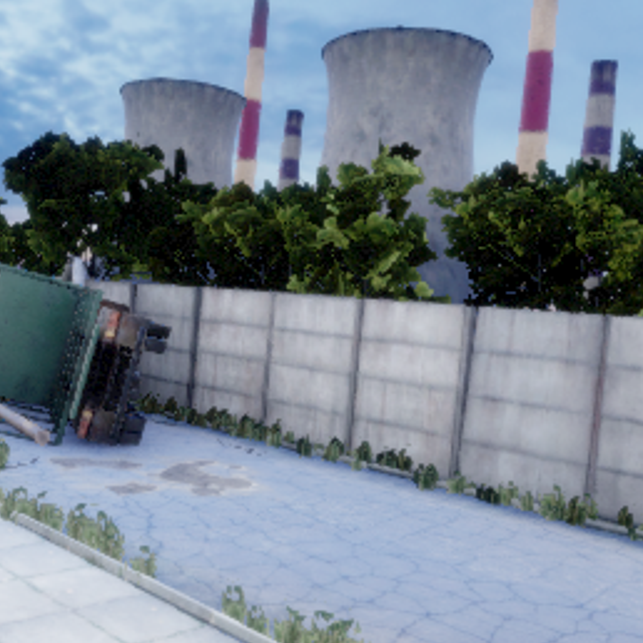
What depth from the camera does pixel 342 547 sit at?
37.8 ft

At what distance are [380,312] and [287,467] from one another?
14.2 ft

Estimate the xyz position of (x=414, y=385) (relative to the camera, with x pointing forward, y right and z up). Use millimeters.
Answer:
(18267, 1915, -1407)

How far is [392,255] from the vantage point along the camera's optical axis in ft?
69.4

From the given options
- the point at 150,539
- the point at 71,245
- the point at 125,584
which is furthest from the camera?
the point at 71,245

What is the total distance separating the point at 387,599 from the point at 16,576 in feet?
14.0

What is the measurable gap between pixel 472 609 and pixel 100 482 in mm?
6673

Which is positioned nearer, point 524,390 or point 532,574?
point 532,574

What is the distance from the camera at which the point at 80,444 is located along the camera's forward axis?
16510 millimetres

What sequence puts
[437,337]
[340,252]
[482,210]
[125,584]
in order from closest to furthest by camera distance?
[125,584] < [437,337] < [482,210] < [340,252]

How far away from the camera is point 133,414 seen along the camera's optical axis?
56.3 ft

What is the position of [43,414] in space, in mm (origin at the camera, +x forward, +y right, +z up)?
(19817, -7256, -2437)

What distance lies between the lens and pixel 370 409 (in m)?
19.0

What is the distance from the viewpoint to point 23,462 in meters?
13.9

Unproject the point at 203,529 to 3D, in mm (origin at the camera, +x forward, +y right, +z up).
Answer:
(11412, -1769, -2995)

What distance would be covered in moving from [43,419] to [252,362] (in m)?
5.71

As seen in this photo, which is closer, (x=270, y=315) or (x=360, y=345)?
(x=360, y=345)

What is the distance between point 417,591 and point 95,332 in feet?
28.6

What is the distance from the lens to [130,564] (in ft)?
31.1

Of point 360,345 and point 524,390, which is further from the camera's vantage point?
point 360,345

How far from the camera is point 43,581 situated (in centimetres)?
848

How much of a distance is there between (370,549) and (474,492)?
518 centimetres

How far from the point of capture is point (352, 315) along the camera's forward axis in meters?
19.3
